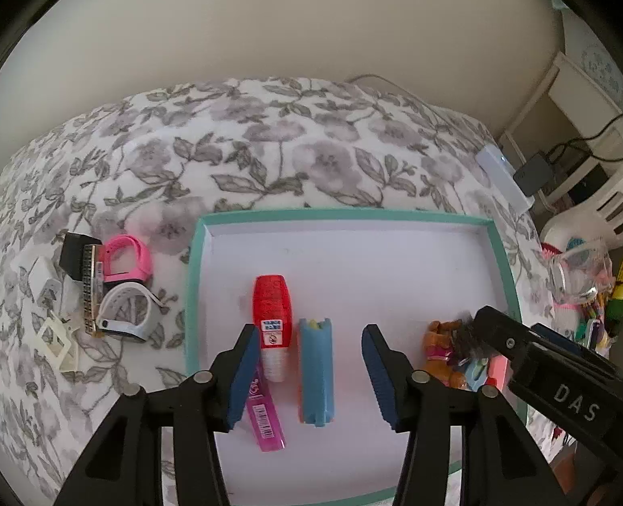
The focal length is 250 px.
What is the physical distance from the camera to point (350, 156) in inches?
10.03

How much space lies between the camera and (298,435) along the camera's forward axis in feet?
0.475

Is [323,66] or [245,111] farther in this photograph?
[323,66]

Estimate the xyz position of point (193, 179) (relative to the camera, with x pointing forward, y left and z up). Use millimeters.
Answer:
(225, 120, 76)

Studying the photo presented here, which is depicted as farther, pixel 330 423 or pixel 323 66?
pixel 323 66

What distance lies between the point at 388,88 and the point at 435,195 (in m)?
0.241

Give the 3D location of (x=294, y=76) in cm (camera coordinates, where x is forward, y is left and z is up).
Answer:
(34.4, 2.8, 30.2)

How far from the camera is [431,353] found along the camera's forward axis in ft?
0.525

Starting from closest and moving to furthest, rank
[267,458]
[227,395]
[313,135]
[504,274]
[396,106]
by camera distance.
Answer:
1. [227,395]
2. [267,458]
3. [504,274]
4. [313,135]
5. [396,106]

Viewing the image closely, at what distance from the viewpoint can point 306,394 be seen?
0.421 ft

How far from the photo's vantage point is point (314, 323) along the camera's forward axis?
0.147 metres

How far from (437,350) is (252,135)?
28.2 centimetres

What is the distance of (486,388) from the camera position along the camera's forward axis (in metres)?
0.060

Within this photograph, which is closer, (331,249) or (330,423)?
(330,423)

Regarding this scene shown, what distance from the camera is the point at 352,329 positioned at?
0.182 meters

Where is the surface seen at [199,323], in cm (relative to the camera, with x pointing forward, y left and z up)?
(16.1, 8.1, -5.0)

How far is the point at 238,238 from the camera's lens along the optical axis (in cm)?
20.1

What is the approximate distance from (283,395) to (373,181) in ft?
0.711

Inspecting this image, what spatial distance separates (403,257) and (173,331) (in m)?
0.207

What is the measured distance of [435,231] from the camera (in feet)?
0.747

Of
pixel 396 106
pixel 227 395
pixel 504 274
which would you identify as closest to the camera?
pixel 227 395

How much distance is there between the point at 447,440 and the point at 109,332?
0.692 ft

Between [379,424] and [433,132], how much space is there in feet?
1.235
